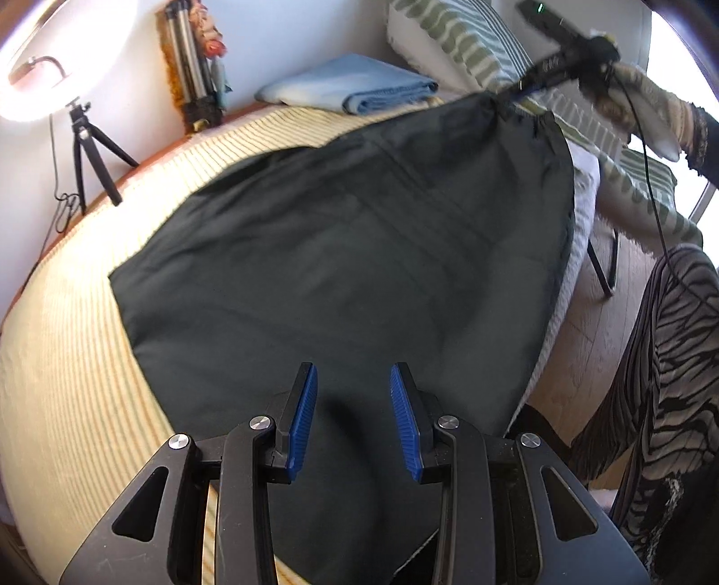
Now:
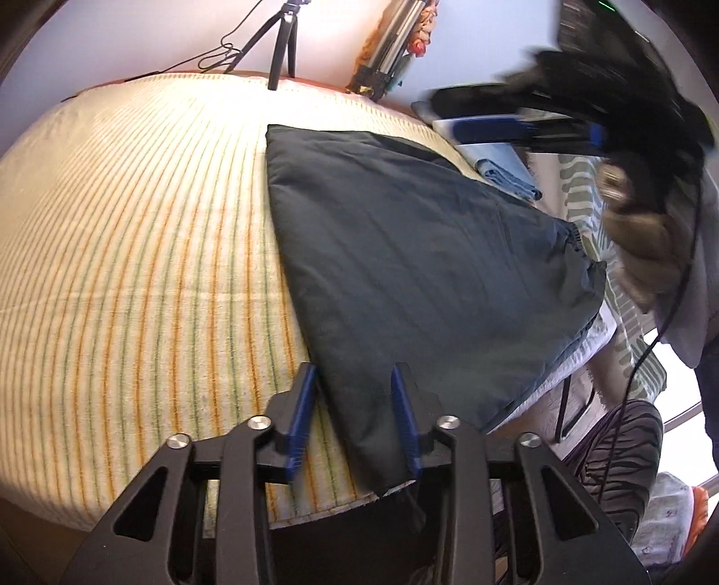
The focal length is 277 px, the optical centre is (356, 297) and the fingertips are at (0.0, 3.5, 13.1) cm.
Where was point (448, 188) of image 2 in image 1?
[303, 180]
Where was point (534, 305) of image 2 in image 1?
[487, 236]
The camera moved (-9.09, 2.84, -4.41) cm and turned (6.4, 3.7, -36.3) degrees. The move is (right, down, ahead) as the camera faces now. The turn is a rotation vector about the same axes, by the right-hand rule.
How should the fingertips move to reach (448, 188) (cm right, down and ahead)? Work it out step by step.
In image 1: (303, 180)
Lens distortion: too large to triangulate
Depth by eye: about 24.0 cm
Right of the camera: about 8.8 cm
Down from the camera: about -10.4 cm
From the fingertips = (right, down, depth) - fingertips = (8.8, -10.4, 24.0) - (0.0, 3.5, 13.1) = (8.8, -13.9, 10.9) cm
Between the fingers? no
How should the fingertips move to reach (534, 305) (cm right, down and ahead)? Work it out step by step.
In image 1: (487, 236)
Lens distortion: too large to triangulate
Depth by eye: about 21.1 cm
Right of the camera: about 15.9 cm
Down from the camera: about 0.7 cm
From the fingertips = (right, down, depth) - fingertips = (15.9, 0.7, 21.1) - (0.0, 3.5, 13.1) = (15.9, -2.8, 8.0) cm
Between the fingers? no
